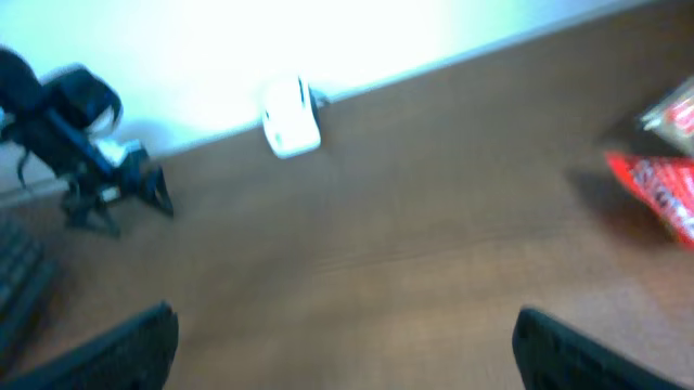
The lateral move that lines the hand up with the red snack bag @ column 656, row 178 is 0.289 metres to the right.
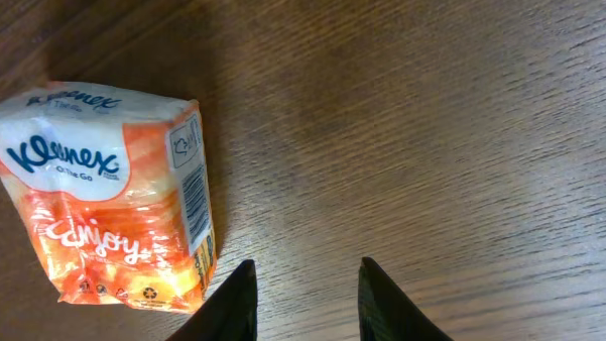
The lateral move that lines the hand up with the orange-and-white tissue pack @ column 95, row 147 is 0.055 metres to the left.
